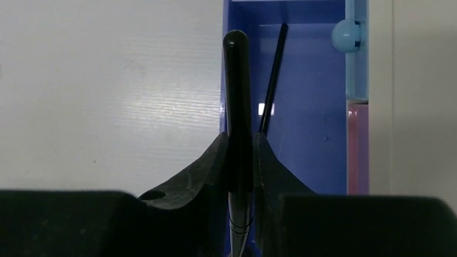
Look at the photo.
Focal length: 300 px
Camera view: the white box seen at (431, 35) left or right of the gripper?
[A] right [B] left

[A]

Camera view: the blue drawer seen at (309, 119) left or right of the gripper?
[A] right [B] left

[A]

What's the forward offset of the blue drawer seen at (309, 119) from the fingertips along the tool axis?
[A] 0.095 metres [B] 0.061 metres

[A]

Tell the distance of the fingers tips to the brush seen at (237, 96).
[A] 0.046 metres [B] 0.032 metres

[A]

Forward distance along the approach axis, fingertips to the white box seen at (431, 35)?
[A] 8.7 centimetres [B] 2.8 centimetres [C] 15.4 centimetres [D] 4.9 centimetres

[B]

